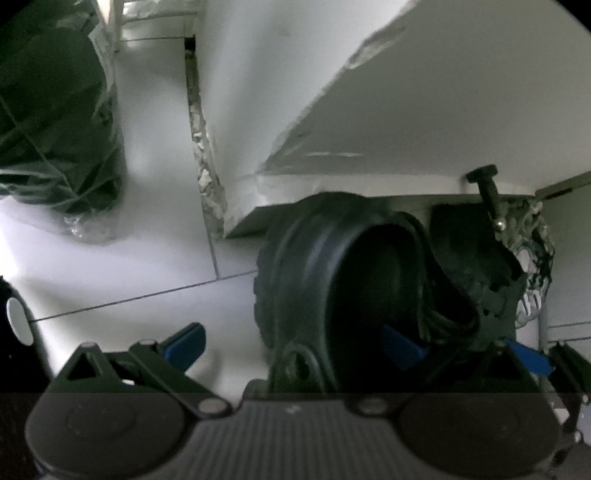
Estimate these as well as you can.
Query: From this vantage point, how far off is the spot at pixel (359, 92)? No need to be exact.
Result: About 0.09 meters.
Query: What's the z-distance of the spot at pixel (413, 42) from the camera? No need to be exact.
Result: About 0.06 meters.
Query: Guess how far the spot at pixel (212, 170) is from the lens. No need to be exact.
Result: About 0.23 meters.
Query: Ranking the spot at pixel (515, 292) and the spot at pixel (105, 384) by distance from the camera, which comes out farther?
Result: The spot at pixel (515, 292).
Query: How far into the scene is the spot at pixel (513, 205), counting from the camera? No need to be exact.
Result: About 0.41 meters.
